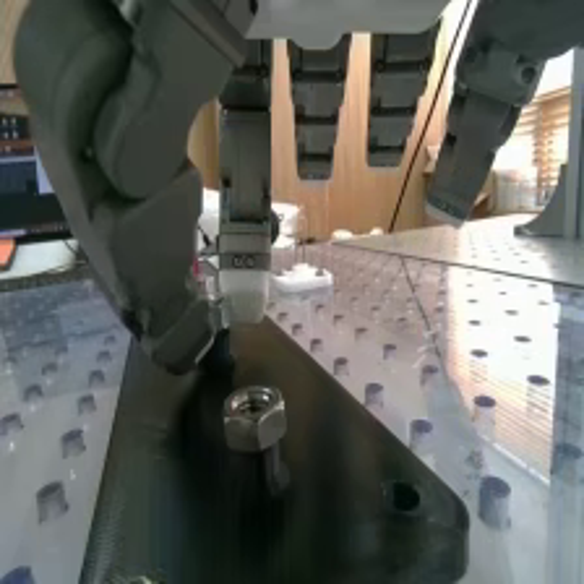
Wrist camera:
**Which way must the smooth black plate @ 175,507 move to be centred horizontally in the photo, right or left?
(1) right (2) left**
1

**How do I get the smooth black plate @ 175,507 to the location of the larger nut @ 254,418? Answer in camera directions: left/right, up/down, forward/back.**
Right by 1.6cm, then up by 1.5cm, then back by 0.2cm.

